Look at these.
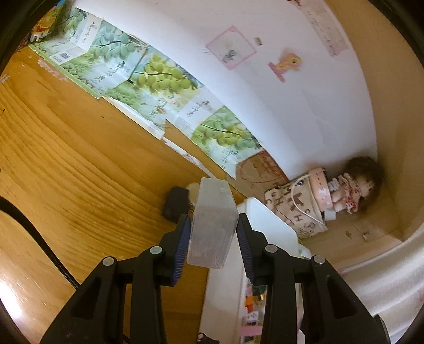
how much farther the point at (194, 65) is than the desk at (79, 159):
9.2cm
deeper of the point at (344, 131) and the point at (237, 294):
The point at (344, 131)
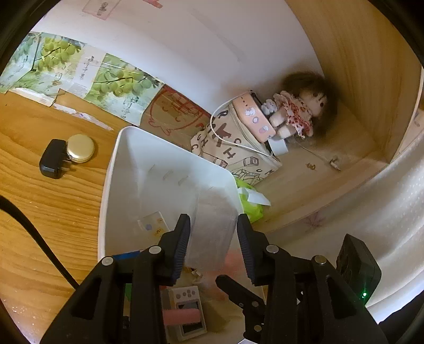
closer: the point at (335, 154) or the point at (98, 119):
The point at (98, 119)
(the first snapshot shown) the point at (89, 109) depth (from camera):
20.1cm
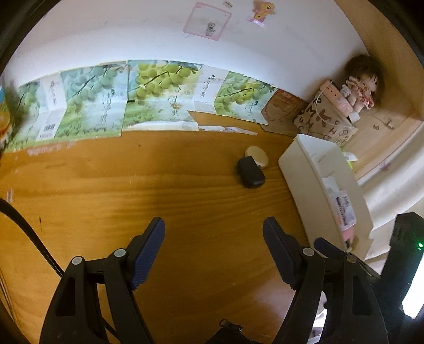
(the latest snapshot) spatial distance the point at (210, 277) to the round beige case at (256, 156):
23.3cm
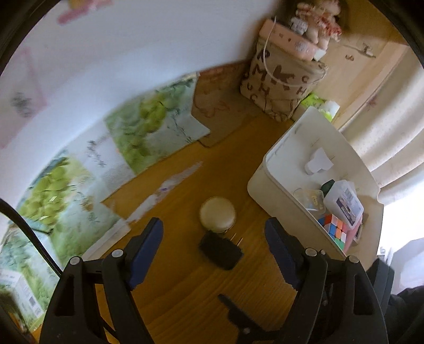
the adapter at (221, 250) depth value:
19.4cm
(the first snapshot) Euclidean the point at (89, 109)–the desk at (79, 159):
9.9cm
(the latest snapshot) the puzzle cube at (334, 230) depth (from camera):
19.9cm
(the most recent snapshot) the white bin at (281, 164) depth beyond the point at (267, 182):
10.4cm
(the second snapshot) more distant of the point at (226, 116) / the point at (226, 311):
The point at (226, 116)
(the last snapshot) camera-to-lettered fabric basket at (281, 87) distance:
27.7cm
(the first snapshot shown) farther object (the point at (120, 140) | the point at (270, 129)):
The point at (270, 129)
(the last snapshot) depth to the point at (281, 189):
17.9cm
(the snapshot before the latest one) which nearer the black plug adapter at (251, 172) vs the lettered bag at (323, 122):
The black plug adapter
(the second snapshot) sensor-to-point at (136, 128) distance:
20.1cm
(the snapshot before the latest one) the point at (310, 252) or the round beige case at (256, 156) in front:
The point at (310, 252)
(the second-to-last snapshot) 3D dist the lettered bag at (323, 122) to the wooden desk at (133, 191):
51.3cm
